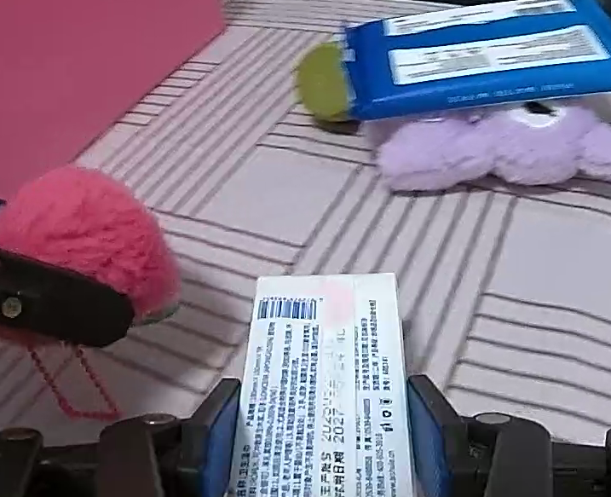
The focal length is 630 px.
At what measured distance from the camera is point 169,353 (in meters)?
0.216

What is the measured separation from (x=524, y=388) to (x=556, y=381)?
0.036ft

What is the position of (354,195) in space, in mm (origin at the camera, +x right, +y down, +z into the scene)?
(21, -23, 272)

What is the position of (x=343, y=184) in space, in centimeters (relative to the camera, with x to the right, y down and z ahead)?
(1.7, -2.8, 27.8)

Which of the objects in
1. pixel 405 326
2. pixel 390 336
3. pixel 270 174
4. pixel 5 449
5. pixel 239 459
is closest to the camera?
pixel 5 449

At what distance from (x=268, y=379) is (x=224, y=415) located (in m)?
0.022

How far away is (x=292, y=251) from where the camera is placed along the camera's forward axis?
0.816ft

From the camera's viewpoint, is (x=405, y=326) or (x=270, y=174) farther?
(x=270, y=174)

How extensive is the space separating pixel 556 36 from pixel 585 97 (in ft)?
0.103

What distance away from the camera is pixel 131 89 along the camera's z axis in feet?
1.155

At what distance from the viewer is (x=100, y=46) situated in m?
0.319

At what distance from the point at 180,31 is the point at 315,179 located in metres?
0.168

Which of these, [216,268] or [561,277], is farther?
[216,268]

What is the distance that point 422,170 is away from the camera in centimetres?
25.6

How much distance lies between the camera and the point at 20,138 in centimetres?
28.2

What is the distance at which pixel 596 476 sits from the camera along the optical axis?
0.085m

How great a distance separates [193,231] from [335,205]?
0.198 feet

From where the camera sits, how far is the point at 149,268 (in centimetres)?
17.4

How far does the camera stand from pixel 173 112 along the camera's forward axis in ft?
1.137

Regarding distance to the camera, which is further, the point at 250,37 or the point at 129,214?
the point at 250,37

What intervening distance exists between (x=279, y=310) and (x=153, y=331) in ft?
0.264

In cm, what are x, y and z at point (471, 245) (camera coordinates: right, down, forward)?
(6.4, -0.1, 24.0)

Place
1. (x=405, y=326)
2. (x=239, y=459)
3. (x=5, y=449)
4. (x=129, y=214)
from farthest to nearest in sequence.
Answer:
(x=405, y=326)
(x=129, y=214)
(x=239, y=459)
(x=5, y=449)
